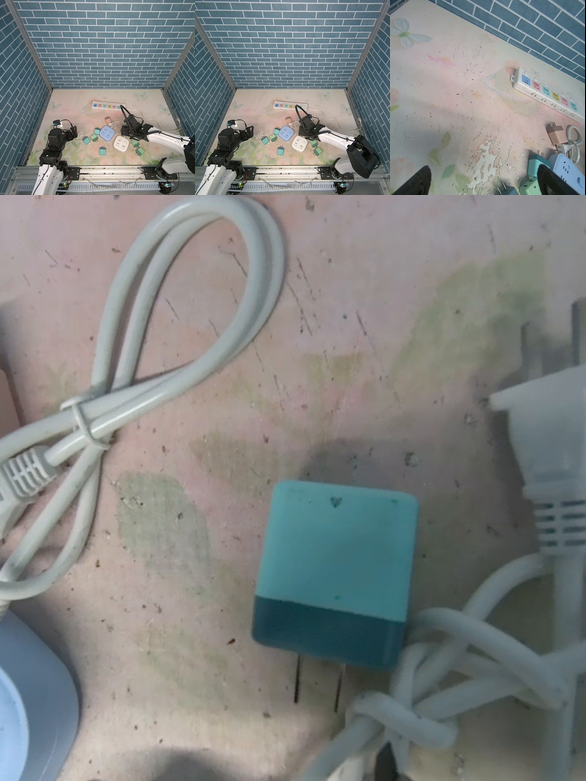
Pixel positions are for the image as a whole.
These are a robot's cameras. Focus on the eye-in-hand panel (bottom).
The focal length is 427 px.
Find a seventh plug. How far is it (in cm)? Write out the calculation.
Position in the image: (336, 566)
Opposite edges: (261, 563), (410, 583)
Size in pixels = √((410 − 261)² + (583 − 563)²) = 150 px
Actual size ≈ 4.0 cm
Depth = focal length × actual size / size in pixels = 427 × 4.0 / 150 = 11.4 cm
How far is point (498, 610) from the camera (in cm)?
12.8
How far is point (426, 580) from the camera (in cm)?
13.4
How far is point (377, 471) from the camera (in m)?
0.139
